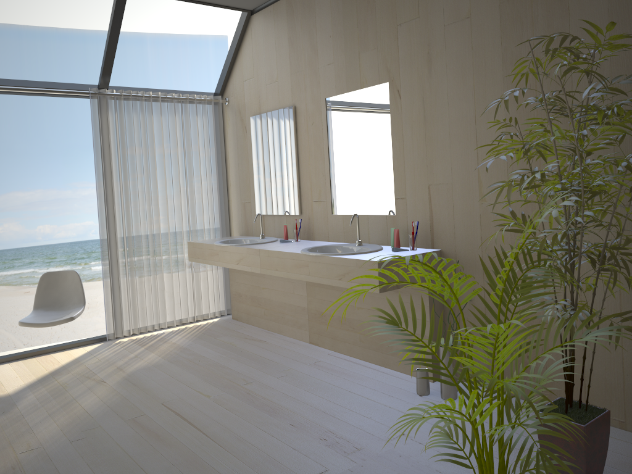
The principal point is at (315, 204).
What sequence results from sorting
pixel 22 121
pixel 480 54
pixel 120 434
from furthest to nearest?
pixel 22 121 → pixel 480 54 → pixel 120 434

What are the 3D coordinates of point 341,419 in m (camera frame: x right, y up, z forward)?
(0.13, -1.10, 2.79)

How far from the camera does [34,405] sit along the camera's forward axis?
10.6 ft

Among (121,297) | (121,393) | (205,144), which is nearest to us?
(121,393)

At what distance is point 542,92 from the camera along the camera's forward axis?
2000 millimetres

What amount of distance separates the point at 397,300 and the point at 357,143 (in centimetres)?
113

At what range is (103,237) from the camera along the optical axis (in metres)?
4.50

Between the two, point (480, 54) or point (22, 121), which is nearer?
point (480, 54)

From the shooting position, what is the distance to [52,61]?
13.6 metres

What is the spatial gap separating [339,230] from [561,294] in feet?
5.59

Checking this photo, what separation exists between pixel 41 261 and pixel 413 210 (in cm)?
1256

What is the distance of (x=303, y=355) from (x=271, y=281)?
0.82 m

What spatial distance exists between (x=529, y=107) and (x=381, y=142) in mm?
1080

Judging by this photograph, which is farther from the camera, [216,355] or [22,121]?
[22,121]

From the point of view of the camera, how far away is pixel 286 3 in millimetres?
4361

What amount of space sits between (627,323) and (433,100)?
1.57 m

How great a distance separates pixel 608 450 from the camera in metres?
2.33

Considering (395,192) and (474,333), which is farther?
(395,192)

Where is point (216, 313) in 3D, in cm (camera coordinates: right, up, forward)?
(-93, -103, 514)

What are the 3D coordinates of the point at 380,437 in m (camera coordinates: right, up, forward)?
(0.30, -1.10, 2.58)

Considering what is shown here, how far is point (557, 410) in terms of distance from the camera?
2127 millimetres

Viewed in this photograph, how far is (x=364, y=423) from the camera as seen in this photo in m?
2.73

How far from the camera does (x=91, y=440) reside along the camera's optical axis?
2713 millimetres
